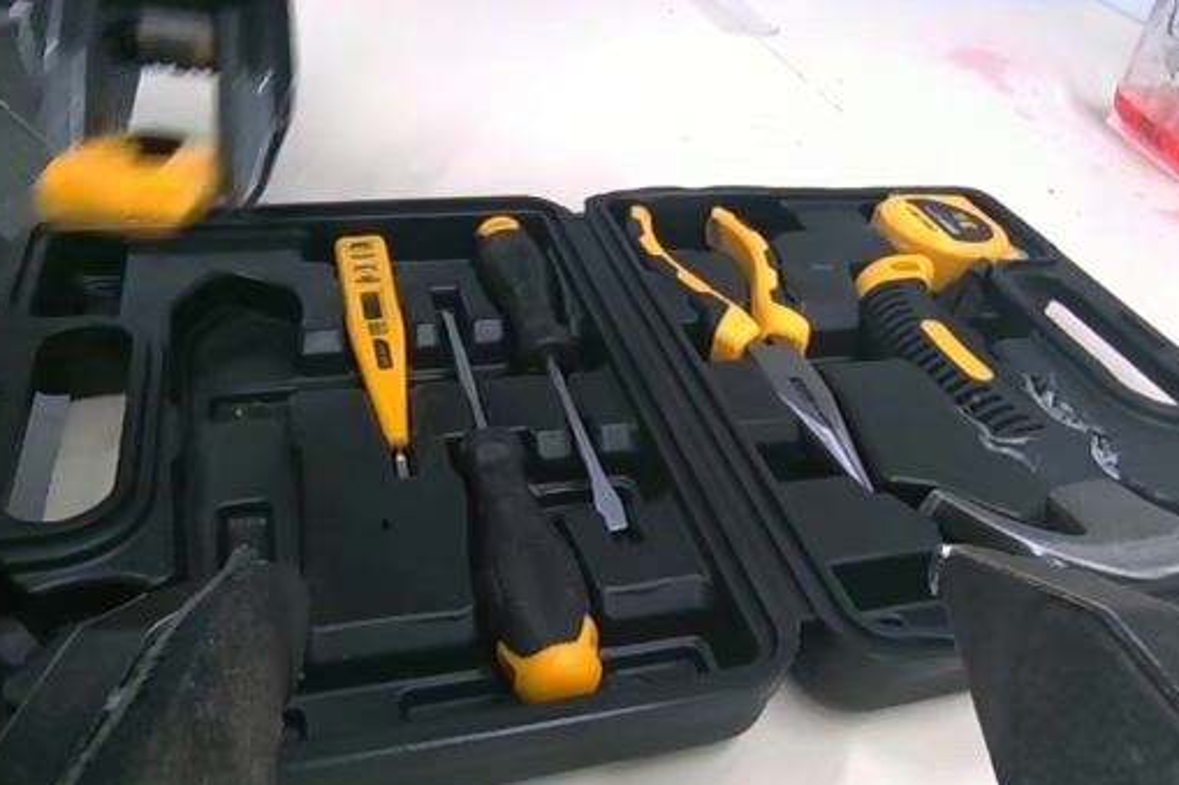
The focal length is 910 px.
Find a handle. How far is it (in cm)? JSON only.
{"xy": [526, 575], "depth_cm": 20.5}
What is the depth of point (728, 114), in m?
0.504
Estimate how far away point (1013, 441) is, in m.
0.271
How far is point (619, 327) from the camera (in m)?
0.283
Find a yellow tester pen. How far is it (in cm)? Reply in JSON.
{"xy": [367, 279], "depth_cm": 29.9}
